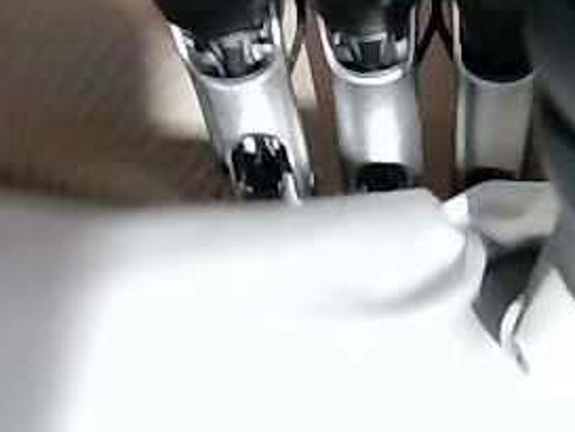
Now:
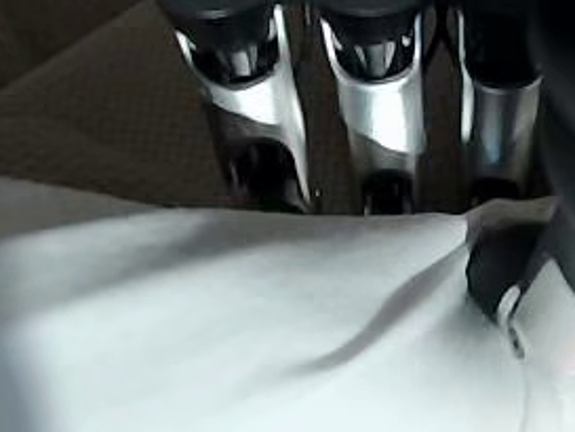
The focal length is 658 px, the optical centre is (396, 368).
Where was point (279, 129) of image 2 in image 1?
moved
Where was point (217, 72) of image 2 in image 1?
on the gripper
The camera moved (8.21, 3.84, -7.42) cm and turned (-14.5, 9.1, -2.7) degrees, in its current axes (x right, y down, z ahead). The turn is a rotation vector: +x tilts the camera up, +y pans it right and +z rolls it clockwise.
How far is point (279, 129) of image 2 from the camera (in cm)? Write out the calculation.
In image 1: it moved, so can't triangulate
Depth ≈ 12.7 cm
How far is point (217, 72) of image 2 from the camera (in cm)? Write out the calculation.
In image 1: it moves with the camera, so can't triangulate
Depth ≈ 11.9 cm
